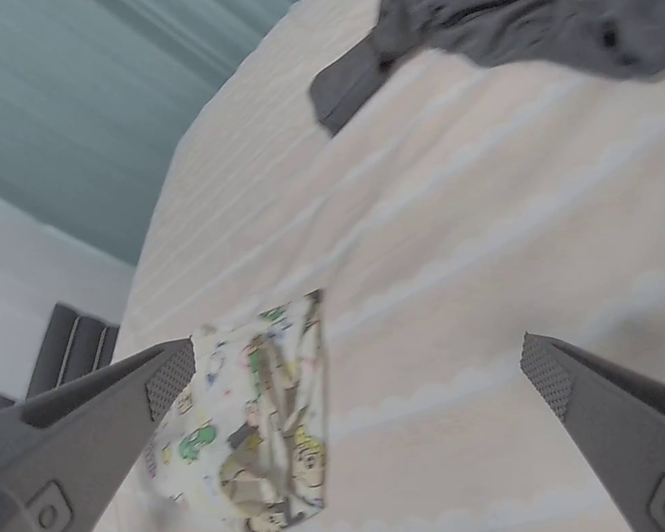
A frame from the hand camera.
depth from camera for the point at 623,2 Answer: Approx. 13.9 cm.
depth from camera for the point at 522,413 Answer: Approx. 17.4 cm.
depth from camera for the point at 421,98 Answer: Approx. 31.6 cm.
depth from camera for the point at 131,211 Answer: Approx. 200.1 cm.
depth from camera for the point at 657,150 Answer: Approx. 14.8 cm.
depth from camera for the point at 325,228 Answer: Approx. 36.5 cm.
